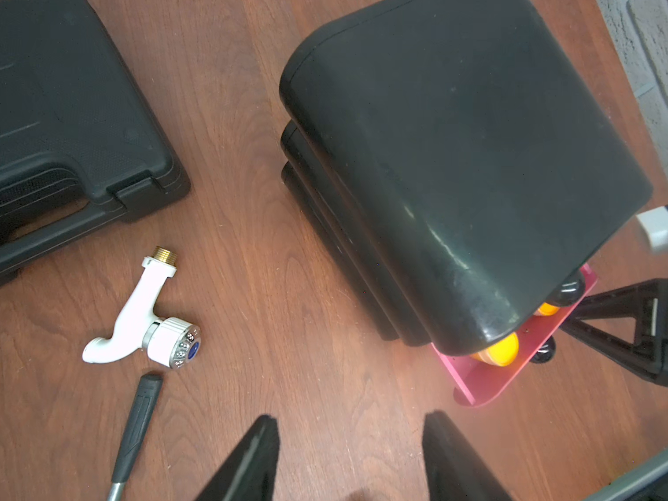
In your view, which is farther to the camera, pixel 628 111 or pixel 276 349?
pixel 628 111

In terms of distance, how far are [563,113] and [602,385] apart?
1.194ft

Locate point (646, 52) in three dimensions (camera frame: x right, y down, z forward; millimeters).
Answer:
(547, -324, 483)

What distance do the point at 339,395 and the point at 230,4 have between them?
1.476 ft

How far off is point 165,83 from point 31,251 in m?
0.202

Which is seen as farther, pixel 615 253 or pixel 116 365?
pixel 615 253

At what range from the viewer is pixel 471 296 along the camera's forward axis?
0.532 ft

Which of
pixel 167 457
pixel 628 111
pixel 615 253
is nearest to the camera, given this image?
pixel 167 457

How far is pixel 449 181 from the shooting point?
16.8 cm

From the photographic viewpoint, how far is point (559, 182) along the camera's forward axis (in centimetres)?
17.9

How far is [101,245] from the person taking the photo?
0.301 meters

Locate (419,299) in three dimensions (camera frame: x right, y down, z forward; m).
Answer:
(0.054, 0.029, 0.181)

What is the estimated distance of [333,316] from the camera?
32.4cm

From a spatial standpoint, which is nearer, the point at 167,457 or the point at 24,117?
the point at 24,117

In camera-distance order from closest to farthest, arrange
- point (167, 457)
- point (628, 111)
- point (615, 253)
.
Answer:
point (167, 457), point (615, 253), point (628, 111)

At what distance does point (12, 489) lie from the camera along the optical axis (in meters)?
0.258

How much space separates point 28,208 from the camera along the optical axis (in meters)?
0.272

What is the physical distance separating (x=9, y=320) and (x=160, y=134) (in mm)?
202

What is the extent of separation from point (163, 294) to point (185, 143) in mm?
152

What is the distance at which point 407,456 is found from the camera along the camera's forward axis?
309 millimetres

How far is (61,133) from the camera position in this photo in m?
0.253

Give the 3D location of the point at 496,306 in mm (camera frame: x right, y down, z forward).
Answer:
(92, 30, 160)

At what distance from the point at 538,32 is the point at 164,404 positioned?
416 millimetres
